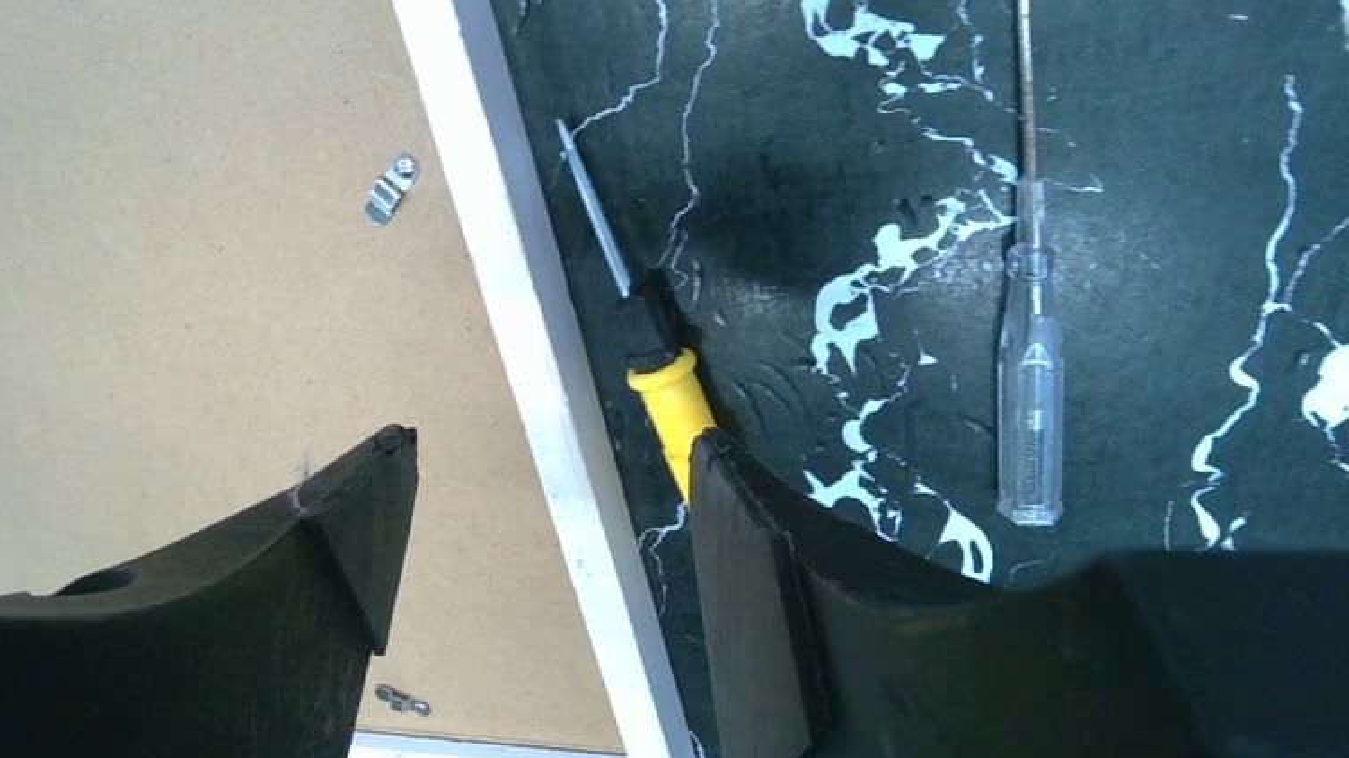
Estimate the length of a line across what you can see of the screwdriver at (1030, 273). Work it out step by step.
Actual size: about 12.2 cm
Edge pixels: (1030, 0), (1030, 525)
Size in pixels = 525 - 0 = 525 px
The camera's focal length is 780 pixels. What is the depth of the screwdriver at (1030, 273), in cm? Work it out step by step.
Distance from the camera = focal length * actual size / size in pixels = 780 * 12.2 / 525 = 18.1 cm
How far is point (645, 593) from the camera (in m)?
0.249
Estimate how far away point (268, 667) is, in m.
0.077
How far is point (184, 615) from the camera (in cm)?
6.3
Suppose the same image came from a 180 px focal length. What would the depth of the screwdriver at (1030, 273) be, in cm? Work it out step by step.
Distance from the camera = focal length * actual size / size in pixels = 180 * 12.2 / 525 = 4.2 cm
